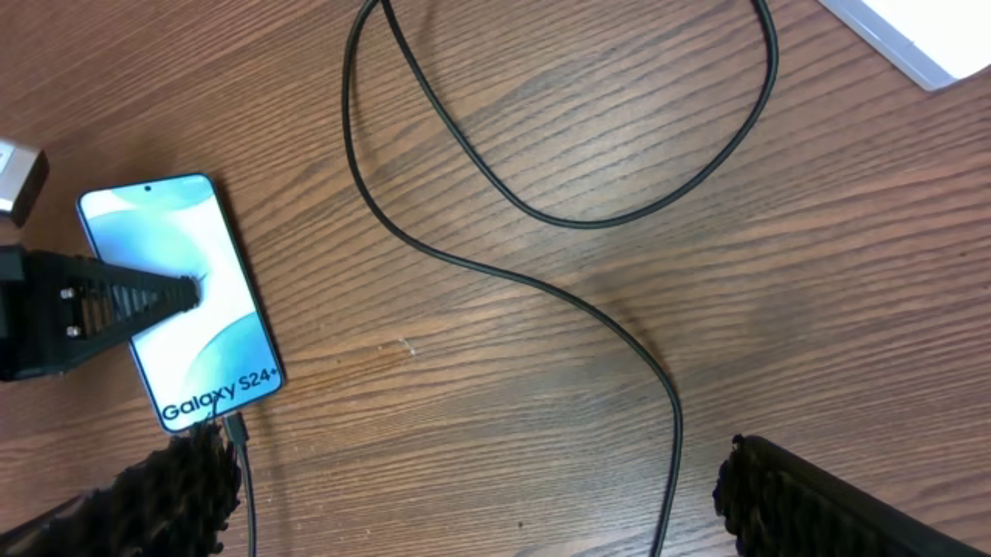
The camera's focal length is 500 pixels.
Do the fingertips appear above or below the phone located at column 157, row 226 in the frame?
below
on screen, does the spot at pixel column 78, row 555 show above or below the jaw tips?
below
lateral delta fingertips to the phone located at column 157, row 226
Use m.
left 0.222
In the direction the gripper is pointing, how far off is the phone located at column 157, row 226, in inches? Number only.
9.4
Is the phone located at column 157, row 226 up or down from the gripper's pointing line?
down
